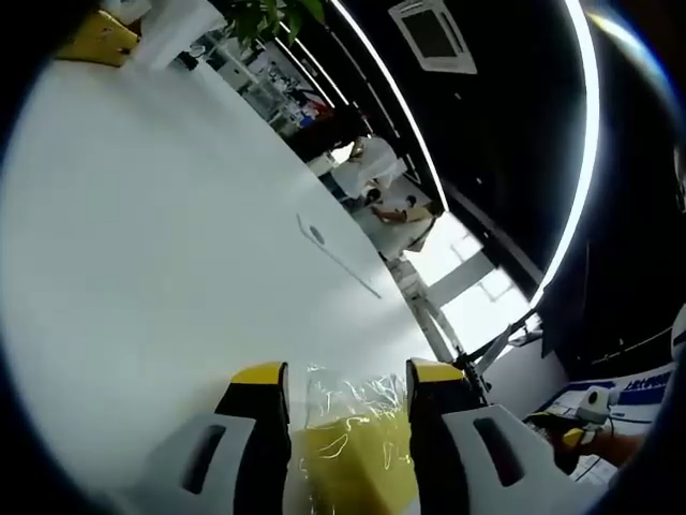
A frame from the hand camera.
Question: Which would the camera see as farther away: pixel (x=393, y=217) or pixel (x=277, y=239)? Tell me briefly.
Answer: Probably pixel (x=393, y=217).

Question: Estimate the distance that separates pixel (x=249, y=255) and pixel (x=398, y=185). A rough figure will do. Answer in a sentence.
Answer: It comes to 6997 millimetres.

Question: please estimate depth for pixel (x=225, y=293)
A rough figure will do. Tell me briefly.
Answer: Around 133 millimetres.

